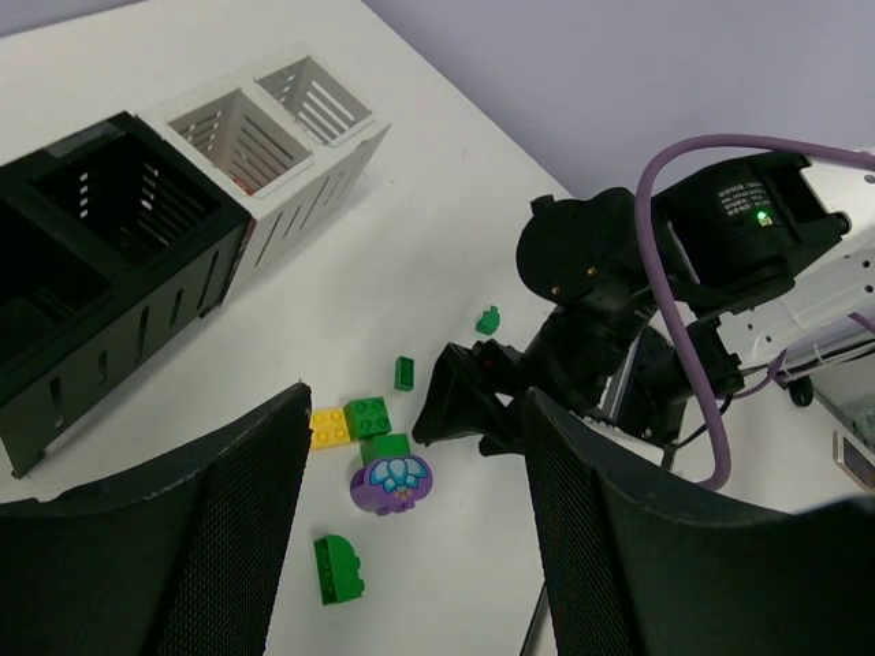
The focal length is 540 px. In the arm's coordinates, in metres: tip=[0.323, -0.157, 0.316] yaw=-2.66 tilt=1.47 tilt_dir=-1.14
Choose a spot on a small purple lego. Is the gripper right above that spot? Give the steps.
Small purple lego: at (390, 485)
Where the gripper would land: (222, 561)
Error right in the image ≈ 0.113 m
Error up in the image ≈ 0.065 m
Image right, in the arm's axes = (cos(yaw), sin(yaw)) = (cos(-2.66), sin(-2.66)) = (-0.886, -0.463)
Image up, in the arm's axes = (-sin(yaw), cos(yaw)) = (0.463, -0.886)
Move = error right × image right + error up × image up = 0.113 × (-0.886, -0.463) + 0.065 × (0.463, -0.886) = (-0.070, -0.110) m
New position = tip + move = (0.323, -0.157) + (-0.070, -0.110) = (0.253, -0.267) m
Distance to move = √((-0.070)² + (-0.110)²) = 0.130 m
Lined up (within 0.02 m)? 0.130 ≥ 0.02, so no
